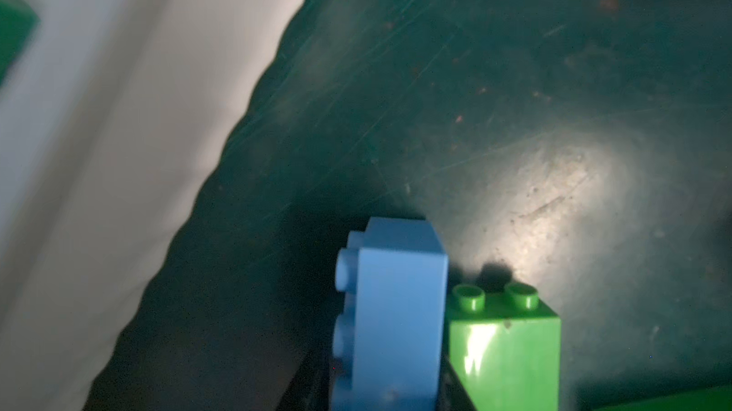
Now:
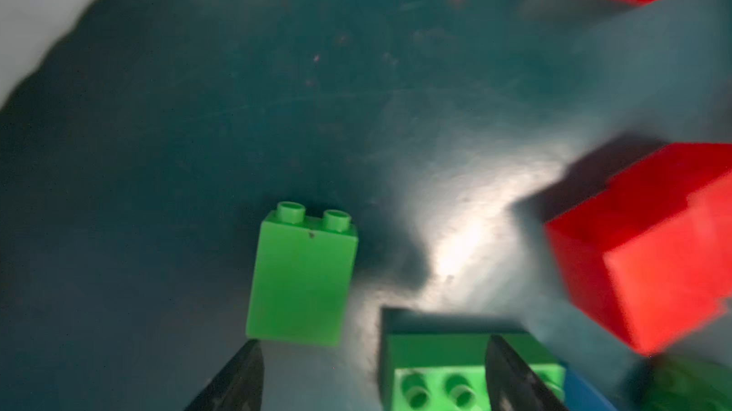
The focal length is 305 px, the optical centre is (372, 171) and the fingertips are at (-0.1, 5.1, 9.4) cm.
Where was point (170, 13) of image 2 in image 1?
[301, 115]
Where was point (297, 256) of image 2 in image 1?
[496, 357]
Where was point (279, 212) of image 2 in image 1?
[461, 304]
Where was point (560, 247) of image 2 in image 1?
out of view
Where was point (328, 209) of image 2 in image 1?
[507, 283]
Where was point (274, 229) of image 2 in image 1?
[464, 329]
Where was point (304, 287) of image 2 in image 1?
[508, 390]
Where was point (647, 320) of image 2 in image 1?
out of view
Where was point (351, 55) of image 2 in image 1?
[496, 104]
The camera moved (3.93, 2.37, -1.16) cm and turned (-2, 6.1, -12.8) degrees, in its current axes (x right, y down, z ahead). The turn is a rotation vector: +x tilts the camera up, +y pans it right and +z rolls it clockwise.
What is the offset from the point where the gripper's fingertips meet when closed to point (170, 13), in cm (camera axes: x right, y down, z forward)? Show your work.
Match in image 1: (301, 115)
Lens distortion: small
With the camera's turn undone = (301, 115) rotated by (2, -6.1, 12.8) degrees = (281, 84)
Disparity in x = 281 − 170 = 111 px
Pixels from centre = 281 − 372 = -91 px
Depth = (focal length × move right − pixels from centre × move ahead) ÷ disparity = (305 × 3.93 − (-91) × (-1.16)) ÷ 111 = (1198.65 − 105.56) ÷ 111 = 1093.09 ÷ 111 = 9.8 cm
Right of the camera ≈ -6.5 cm
Down from the camera ≈ -4.8 cm
Offset = (right, down, depth) − fingertips = (-6.5, -4.8, 9.8) − (-0.1, 5.1, 9.4) = (-6.4, -9.9, 0.4) cm
Would closing now pinch that exact spot? no
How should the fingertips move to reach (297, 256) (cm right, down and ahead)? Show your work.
Match in image 1: (496, 357)
Lens distortion: small
With the camera's turn undone = (496, 357) rotated by (2, -6.1, 12.8) degrees = (417, 356)
Disparity in x = 417 − 297 = 120 px
Pixels from centre = 417 − 372 = 45 px
Depth = (focal length × move right − pixels from centre × move ahead) ÷ disparity = (305 × 3.93 − 45 × (-1.16)) ÷ 120 = (1198.65 − (-52.2)) ÷ 120 = 1250.85 ÷ 120 = 10.4 cm
Right of the camera ≈ -2.6 cm
Down from the camera ≈ 2.7 cm
Offset = (right, down, depth) − fingertips = (-2.6, 2.7, 10.4) − (-0.1, 5.1, 9.4) = (-2.5, -2.4, 1.0) cm
Would closing now pinch that exact spot? no
